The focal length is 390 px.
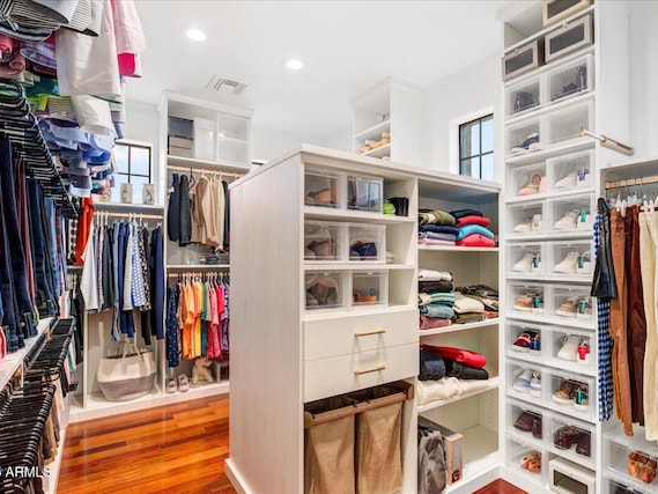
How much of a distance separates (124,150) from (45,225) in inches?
115

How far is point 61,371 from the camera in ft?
5.56

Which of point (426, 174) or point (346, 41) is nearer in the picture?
point (426, 174)

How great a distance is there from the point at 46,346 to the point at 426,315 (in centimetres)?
176

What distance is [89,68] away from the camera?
877 mm

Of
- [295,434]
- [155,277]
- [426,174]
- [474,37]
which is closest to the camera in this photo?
[295,434]

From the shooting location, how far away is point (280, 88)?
3675 millimetres

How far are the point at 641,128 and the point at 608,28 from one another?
543 millimetres

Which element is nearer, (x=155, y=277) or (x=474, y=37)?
(x=474, y=37)

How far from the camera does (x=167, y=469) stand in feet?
8.01

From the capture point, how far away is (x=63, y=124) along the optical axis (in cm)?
132

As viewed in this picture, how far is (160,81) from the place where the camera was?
353 cm

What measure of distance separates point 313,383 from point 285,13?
7.38 feet

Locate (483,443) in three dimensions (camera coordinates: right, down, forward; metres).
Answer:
(1.00, 1.27, 2.52)

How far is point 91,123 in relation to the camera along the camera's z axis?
1124mm

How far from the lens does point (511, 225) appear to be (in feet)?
7.61

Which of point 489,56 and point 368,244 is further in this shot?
point 489,56

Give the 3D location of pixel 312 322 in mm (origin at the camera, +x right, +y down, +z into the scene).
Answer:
(-65, 307, 1614)

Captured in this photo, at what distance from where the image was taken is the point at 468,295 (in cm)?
248

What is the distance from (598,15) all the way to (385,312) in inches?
70.0

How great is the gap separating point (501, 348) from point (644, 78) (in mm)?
1657

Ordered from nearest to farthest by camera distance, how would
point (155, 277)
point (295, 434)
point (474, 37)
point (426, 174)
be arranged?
point (295, 434)
point (426, 174)
point (474, 37)
point (155, 277)

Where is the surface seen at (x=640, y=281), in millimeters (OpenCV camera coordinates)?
(1421, 158, 1770)
